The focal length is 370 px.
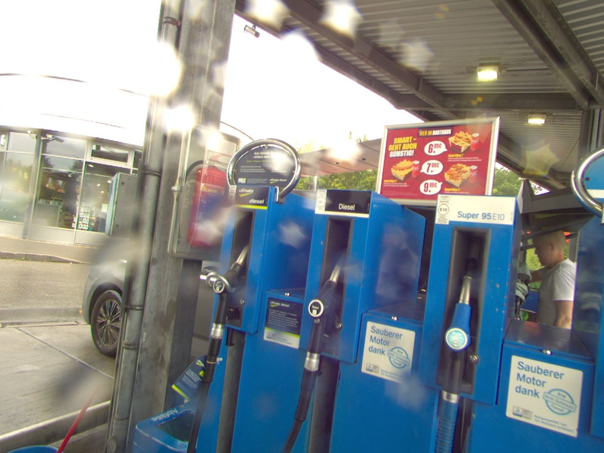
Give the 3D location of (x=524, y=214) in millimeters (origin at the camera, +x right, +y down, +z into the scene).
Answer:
(722, -38, 1178)

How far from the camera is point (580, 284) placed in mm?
1182

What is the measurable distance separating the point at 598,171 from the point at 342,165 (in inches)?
356

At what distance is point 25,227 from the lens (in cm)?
1317

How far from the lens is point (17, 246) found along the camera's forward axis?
35.5 feet

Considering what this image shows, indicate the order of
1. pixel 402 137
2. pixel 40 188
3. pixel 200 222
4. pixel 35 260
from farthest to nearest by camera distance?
pixel 40 188 → pixel 35 260 → pixel 200 222 → pixel 402 137

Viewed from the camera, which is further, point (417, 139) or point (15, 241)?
point (15, 241)

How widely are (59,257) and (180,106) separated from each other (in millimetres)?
9795

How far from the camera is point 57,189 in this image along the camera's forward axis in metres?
17.7

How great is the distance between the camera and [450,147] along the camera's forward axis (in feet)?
4.49

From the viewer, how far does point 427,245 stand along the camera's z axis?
1566 millimetres

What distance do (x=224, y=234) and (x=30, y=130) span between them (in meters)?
15.1

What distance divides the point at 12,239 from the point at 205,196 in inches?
541

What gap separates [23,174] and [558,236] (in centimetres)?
2199

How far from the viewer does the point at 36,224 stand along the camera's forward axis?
13544 mm

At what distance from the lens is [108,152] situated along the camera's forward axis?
15.3 metres

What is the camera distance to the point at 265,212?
1.44 metres

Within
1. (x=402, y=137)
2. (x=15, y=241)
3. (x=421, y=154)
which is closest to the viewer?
(x=421, y=154)

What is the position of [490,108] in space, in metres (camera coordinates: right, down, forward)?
(0.66, -0.40, 1.28)

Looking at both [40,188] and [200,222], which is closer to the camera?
[200,222]

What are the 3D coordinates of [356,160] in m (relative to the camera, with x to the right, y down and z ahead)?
(2.04, -2.38, 13.93)

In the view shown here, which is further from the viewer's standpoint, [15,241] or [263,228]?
[15,241]

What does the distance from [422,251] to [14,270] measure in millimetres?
9351
